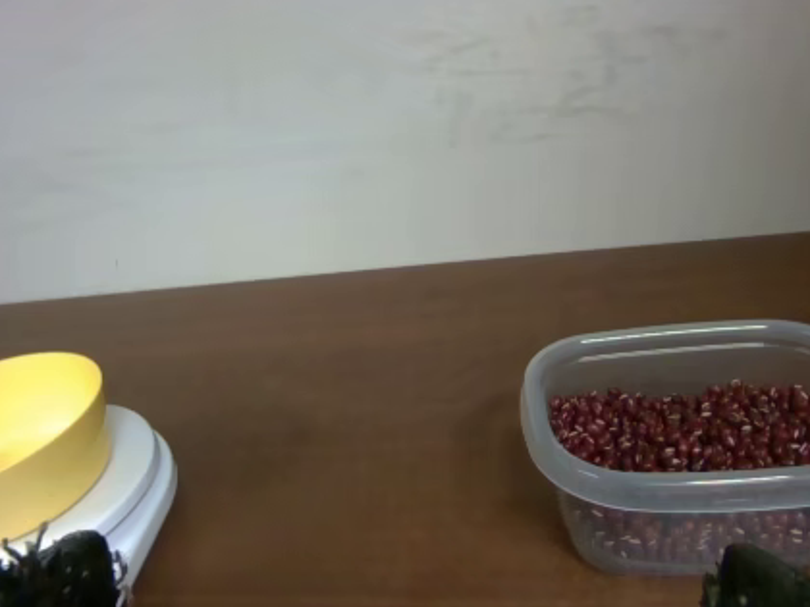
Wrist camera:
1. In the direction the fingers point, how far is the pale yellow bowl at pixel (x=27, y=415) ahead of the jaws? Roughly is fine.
24 cm forward.
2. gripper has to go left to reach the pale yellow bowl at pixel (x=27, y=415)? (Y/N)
Y.
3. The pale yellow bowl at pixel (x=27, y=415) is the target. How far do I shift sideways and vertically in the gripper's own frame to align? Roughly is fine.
23 cm left and 12 cm down.
